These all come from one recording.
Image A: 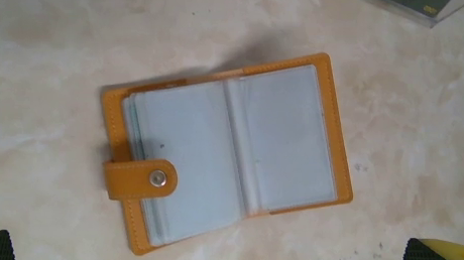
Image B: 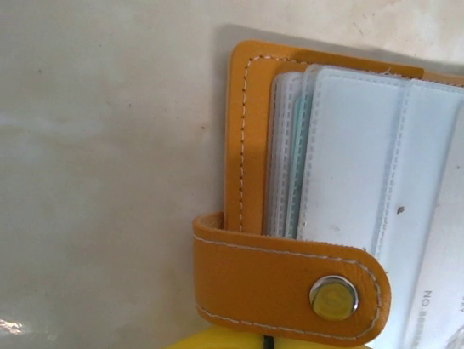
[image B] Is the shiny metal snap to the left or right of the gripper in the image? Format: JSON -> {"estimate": "right"}
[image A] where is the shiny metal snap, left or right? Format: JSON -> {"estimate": "left"}
